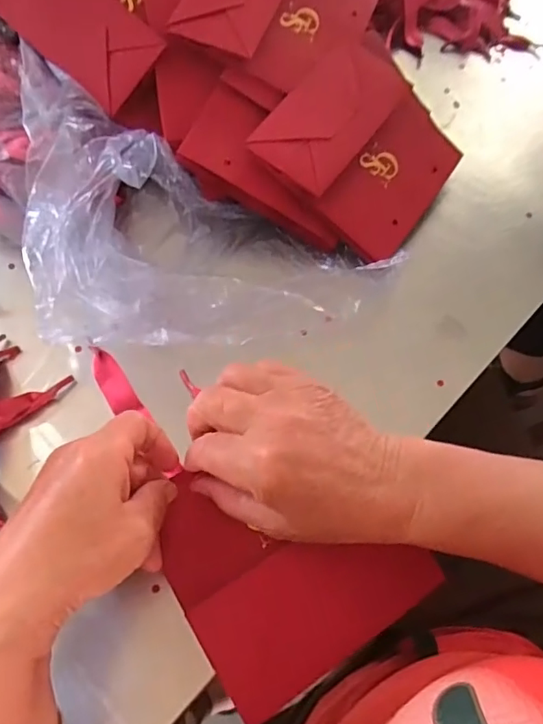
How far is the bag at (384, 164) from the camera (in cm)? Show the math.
Opposite edges: (416, 96), (357, 253)
True size ≈ 13.5 cm
Size in the image = √((416 − 357)² + (253 − 96)²) = 168 px
Focal length ≈ 530 px
Depth = focal length × true size ÷ size in the image = 530 × 13.5 ÷ 168 = 42.6 cm
